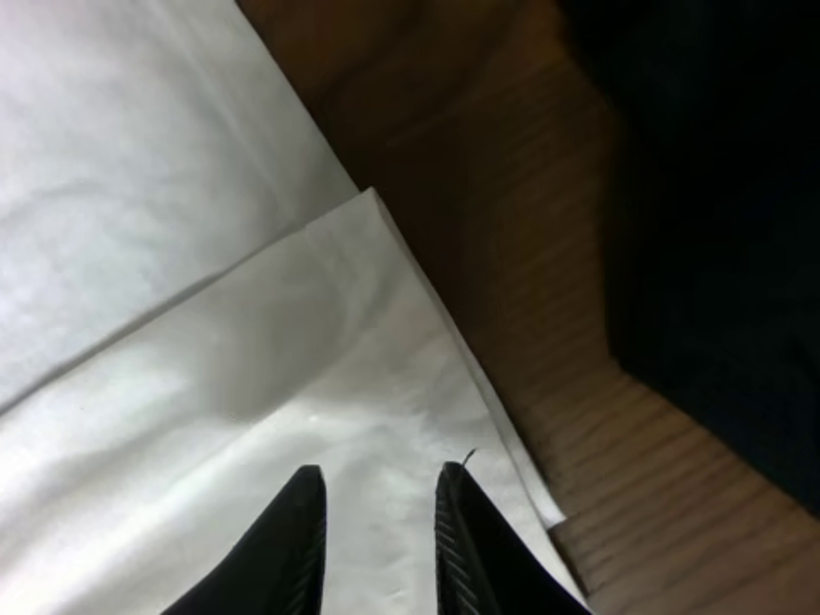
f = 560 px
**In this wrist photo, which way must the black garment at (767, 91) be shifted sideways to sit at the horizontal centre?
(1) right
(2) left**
(2)

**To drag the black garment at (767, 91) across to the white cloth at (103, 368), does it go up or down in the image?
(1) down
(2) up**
(1)

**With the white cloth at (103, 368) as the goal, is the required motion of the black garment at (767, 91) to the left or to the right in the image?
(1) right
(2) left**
(2)

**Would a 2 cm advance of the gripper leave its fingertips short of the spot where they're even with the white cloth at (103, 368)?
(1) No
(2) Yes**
(2)

